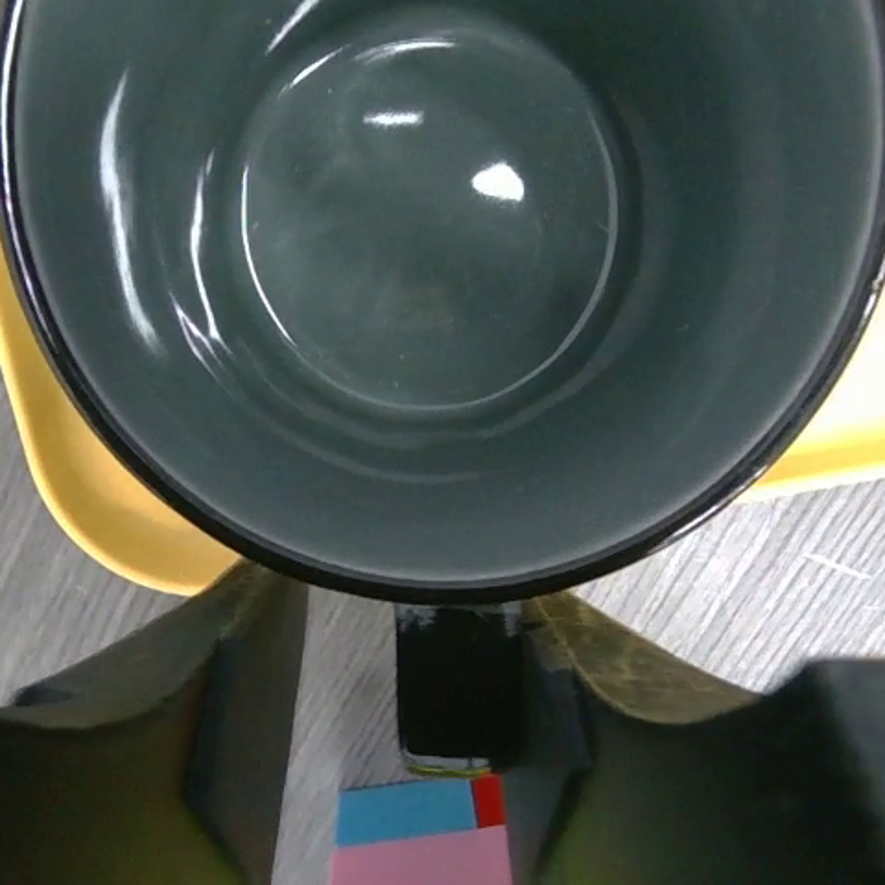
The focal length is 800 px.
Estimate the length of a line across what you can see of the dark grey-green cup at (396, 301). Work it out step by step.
Physical span ≈ 9.4 cm
Edge pixels: (24, 301), (873, 301)
Apparent span = 873 - 24 = 849 px
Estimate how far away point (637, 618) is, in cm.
18.3
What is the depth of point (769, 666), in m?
0.186
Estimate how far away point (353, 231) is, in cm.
12.7
